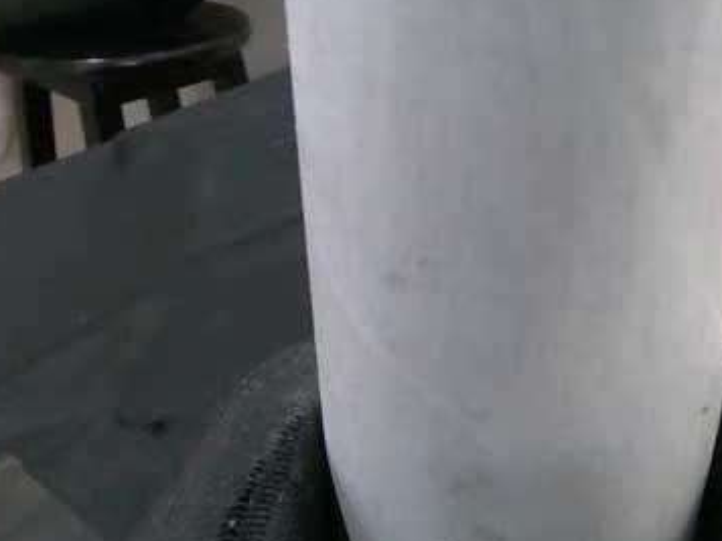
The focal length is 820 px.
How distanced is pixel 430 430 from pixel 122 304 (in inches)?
11.73

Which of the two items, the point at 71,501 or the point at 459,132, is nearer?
the point at 459,132

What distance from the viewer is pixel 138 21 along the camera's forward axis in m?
0.85

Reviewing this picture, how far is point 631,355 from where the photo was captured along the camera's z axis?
5.6cm

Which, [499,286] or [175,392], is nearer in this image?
[499,286]

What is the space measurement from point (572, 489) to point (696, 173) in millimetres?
25

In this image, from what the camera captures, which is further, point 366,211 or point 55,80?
point 55,80

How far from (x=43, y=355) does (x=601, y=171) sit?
0.30 meters

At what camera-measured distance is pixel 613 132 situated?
0.05m

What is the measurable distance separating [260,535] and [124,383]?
0.25 meters

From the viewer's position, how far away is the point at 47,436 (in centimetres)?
27.6

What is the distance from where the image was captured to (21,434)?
278mm

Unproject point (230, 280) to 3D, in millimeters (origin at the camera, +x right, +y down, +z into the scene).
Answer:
(-54, 4, 352)

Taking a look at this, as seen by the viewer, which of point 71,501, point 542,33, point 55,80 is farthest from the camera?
point 55,80

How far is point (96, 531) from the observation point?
24.0cm

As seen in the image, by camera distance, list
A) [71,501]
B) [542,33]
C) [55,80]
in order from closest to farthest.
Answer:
[542,33] → [71,501] → [55,80]

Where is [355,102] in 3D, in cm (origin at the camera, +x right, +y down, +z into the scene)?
(0.0, -1.1, 5.6)

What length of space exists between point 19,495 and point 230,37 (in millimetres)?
670

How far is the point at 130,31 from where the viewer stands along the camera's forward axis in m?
0.86

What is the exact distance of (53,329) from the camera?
1.081 feet

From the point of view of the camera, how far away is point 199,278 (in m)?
0.35

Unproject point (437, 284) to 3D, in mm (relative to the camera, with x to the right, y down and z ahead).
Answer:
(5, 1, 56)

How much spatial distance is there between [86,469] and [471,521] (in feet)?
0.73
